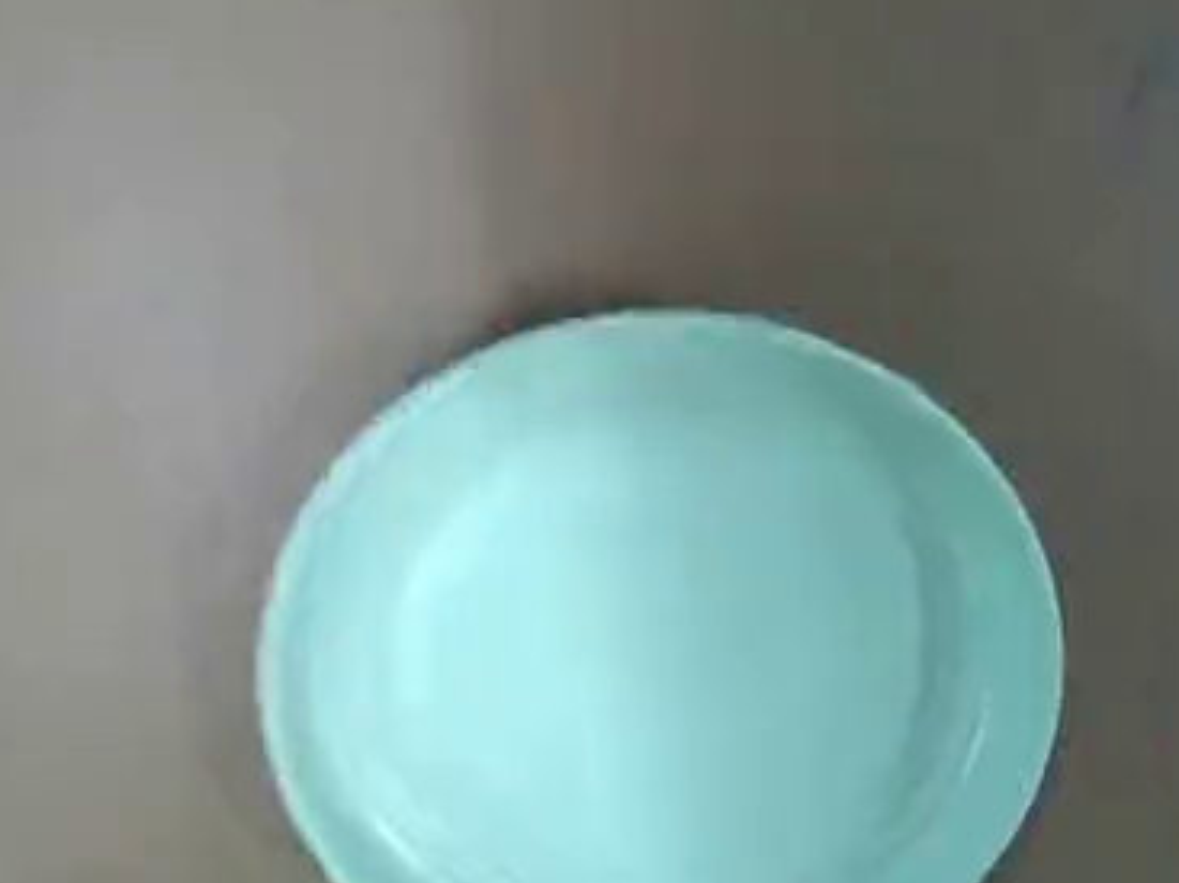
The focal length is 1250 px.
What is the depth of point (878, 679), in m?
0.316
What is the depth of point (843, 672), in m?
0.316
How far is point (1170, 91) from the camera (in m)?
0.275
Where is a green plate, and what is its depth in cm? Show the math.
Position in the image: (663, 659)
Endpoints: (255, 667), (1061, 667)
Size in the image = 1061 - 255 = 806 px
Actual size ≈ 19.4 cm
Distance = focal length × actual size / size in the image = 1250 × 19.4 / 806 = 30.1 cm
